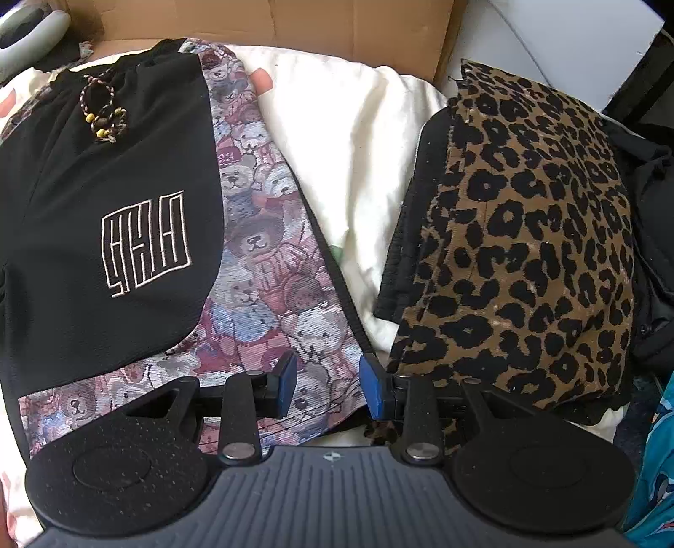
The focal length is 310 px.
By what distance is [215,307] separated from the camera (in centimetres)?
20.7

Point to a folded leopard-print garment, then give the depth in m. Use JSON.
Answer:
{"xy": [526, 235], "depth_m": 0.175}

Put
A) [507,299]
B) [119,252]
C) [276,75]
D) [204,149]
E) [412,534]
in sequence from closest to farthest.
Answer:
[412,534]
[507,299]
[119,252]
[204,149]
[276,75]

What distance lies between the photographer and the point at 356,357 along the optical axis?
0.20 metres

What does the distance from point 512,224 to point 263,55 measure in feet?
1.16

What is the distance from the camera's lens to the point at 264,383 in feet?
0.32

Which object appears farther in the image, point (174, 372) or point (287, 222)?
point (287, 222)

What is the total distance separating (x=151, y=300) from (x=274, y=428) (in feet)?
0.42

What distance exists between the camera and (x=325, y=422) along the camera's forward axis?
18.7 cm

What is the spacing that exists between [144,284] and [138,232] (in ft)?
0.16

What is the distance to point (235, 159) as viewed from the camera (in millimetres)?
250

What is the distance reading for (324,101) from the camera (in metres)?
0.27

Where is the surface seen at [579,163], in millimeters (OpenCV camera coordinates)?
(211, -107, 193)

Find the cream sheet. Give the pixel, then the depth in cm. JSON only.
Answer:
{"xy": [358, 139], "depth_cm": 25.8}

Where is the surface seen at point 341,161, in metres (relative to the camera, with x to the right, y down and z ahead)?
(0.005, -0.107, 0.251)

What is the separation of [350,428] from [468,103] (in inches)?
9.91

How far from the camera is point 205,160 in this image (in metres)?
0.25

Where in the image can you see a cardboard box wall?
(269,18)

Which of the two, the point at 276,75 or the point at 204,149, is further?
the point at 276,75

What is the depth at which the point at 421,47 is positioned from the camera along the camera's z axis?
0.26 m
